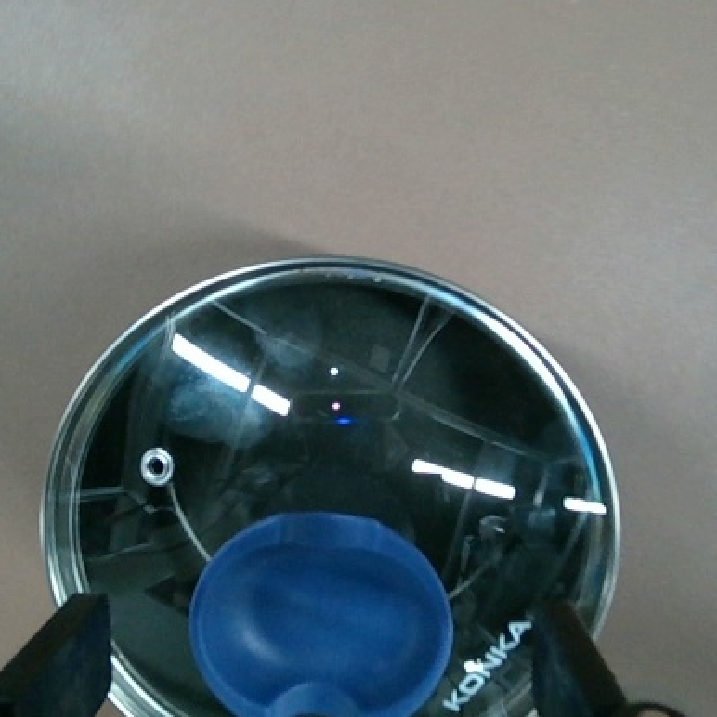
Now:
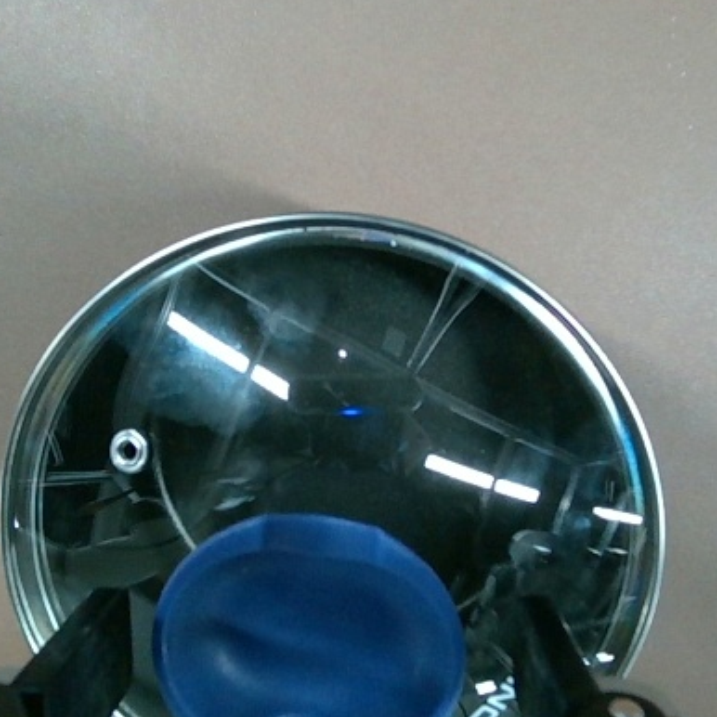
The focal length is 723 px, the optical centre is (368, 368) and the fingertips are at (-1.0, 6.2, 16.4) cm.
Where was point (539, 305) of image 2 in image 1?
[502, 328]
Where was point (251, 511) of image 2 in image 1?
[266, 511]
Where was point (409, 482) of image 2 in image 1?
[398, 483]
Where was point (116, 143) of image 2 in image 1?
[123, 191]
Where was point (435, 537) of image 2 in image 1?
[424, 530]
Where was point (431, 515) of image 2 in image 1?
[420, 512]
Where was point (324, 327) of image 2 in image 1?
[318, 350]
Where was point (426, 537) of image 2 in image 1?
[416, 530]
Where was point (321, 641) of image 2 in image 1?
[332, 619]
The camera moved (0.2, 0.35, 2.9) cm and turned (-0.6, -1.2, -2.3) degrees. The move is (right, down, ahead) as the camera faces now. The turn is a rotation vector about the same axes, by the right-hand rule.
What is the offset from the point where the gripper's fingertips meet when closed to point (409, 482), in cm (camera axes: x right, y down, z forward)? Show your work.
In image 1: (398, 483)
Lens distortion: small
Corrected for the turn = (398, 483) rotated by (0.6, 1.2, 2.3) degrees = (409, 477)
Disparity in y = 477 - 482 = -5 px, too small to triangulate
Estimated depth ≈ 24.8 cm
Right of the camera = (x - centre x) · depth / focal length = (409 - 368) · 24.8 / 723 = 1.4 cm
Down from the camera = (y - centre y) · depth / focal length = (482 - 368) · 24.8 / 723 = 3.9 cm
Offset = (right, down, depth) - fingertips = (1.4, 3.9, 24.8) - (-1.0, 6.2, 16.4) = (2.4, -2.3, 8.4) cm
Between the fingers? no
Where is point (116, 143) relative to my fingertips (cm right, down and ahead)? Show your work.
In image 1: (123, 191)
Lens distortion: small
Corrected for the turn = (123, 191) rotated by (0.6, 1.2, 2.3) degrees = (147, 175)
Disparity in y = 175 - 143 = 32 px
Pixels from centre = 175 - 368 = -193 px
Depth = (focal length · move down - pixels from centre · move ahead) / disparity = (723 · 0.35 - (-193) · 2.9) / 32 = (253.05 - (-559.7)) / 32 = 812.75 / 32 = 25.4 cm
Right of the camera = (x - centre x) · depth / focal length = (116 - 368) · 25.4 / 723 = -8.9 cm
Down from the camera = (y - centre y) · depth / focal length = (143 - 368) · 25.4 / 723 = -7.9 cm
Offset = (right, down, depth) - fingertips = (-8.9, -7.9, 25.4) - (-1.0, 6.2, 16.4) = (-7.9, -14.1, 9.0) cm
Between the fingers? no
